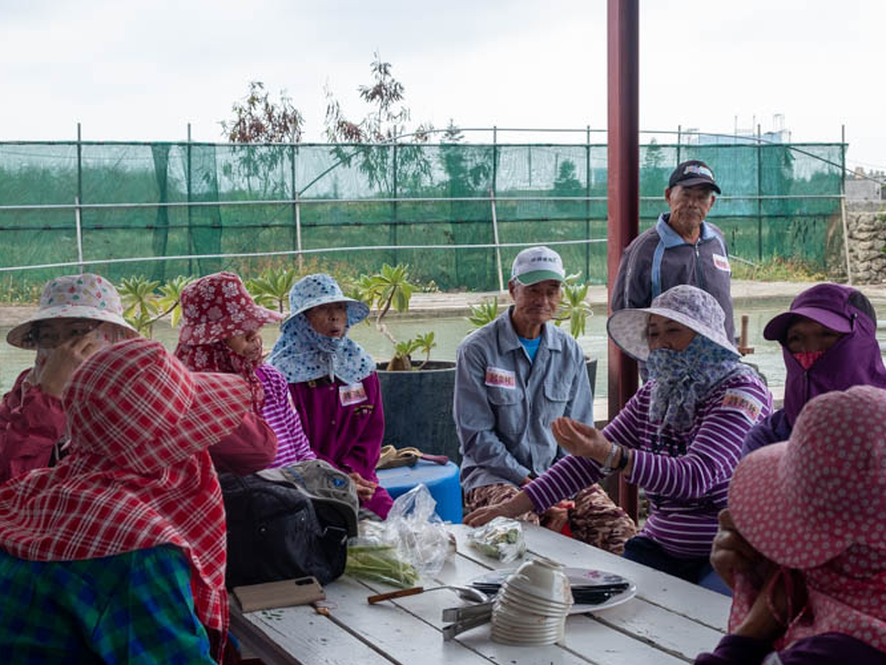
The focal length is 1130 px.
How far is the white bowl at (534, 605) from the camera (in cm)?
196.3
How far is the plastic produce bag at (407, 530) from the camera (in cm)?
248.4
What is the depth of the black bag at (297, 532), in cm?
229.3
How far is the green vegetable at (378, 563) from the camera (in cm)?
238.9
